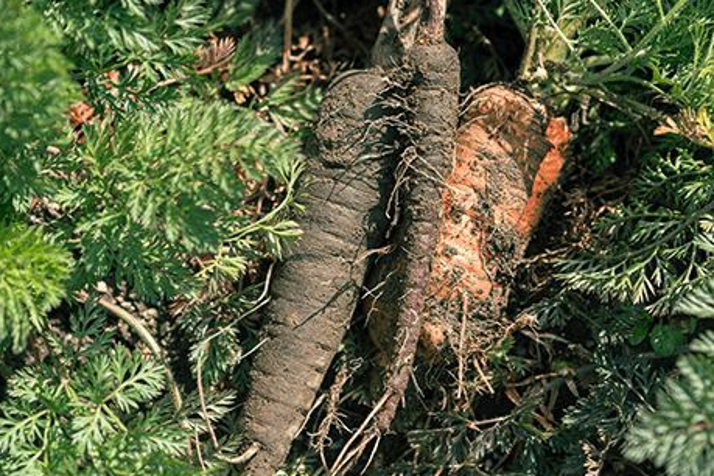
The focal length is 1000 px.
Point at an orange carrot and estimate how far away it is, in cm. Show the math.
Pixel: (487, 217)
Endpoints: (431, 357), (531, 98)
Apparent span = sqrt((531 - 431)^2 + (357 - 98)^2) = 278 px
Real span: about 11.1 cm
Depth = focal length * real span / apparent span = 1000 * 11.1 / 278 = 39.9 cm
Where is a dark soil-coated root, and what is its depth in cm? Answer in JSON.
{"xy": [321, 266], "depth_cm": 40.4}
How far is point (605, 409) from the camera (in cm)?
40.2
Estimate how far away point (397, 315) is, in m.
0.402
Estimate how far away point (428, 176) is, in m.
0.391
